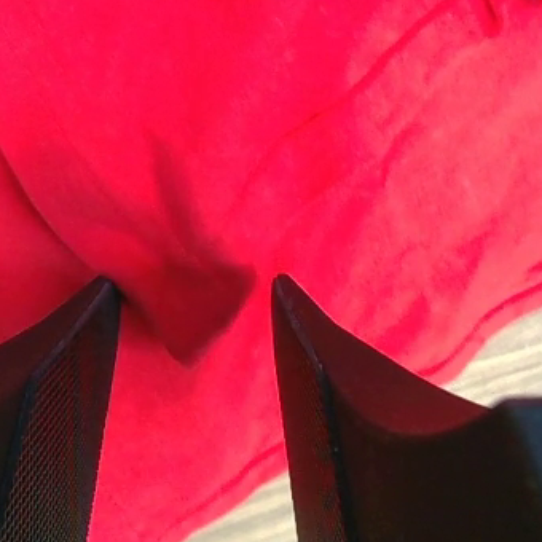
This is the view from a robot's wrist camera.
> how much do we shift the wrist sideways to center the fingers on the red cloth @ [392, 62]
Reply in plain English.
Just about 2.0 inches right.
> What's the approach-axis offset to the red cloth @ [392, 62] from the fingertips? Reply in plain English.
1.8 inches more.
